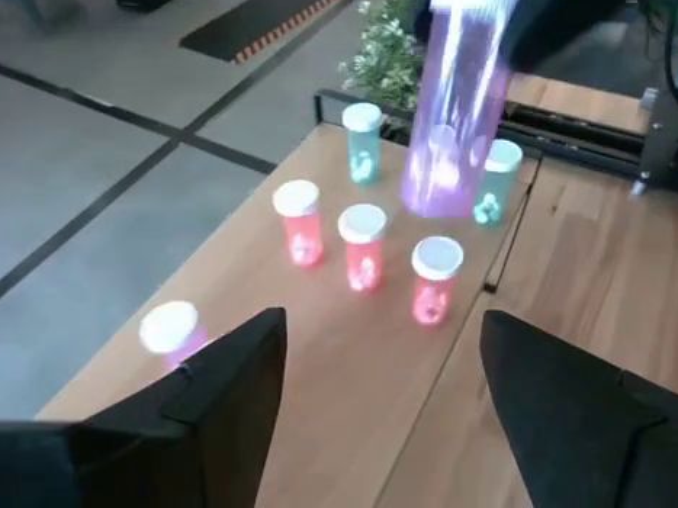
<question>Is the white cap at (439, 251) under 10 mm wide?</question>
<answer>No.</answer>
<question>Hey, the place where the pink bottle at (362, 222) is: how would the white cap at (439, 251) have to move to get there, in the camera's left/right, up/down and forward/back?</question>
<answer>Left: 42 mm, up: 17 mm, forward: 18 mm.</answer>
